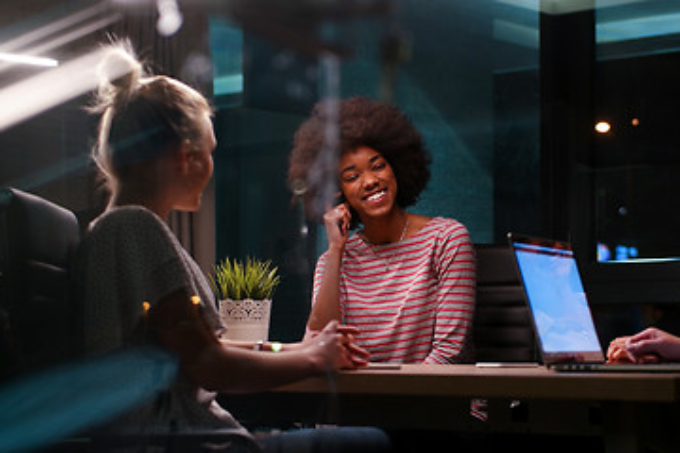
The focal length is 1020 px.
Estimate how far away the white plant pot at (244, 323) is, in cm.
256.6
